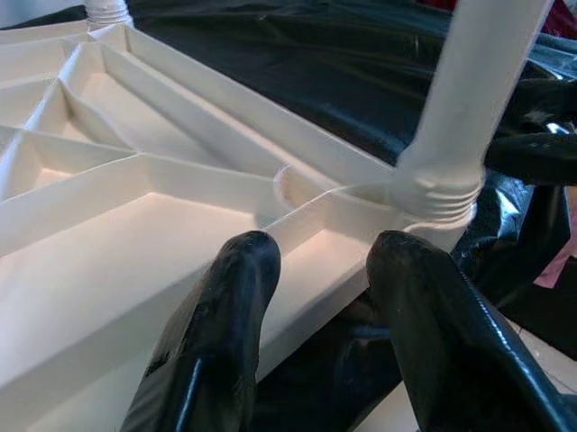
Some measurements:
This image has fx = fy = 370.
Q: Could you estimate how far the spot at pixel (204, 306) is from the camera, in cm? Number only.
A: 6.5
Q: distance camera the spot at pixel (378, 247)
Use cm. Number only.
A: 9.5
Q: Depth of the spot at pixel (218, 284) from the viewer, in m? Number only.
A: 0.070
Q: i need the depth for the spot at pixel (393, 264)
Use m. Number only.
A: 0.084
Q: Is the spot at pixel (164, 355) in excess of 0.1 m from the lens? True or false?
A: False
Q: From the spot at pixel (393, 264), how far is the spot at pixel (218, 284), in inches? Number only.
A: 1.6
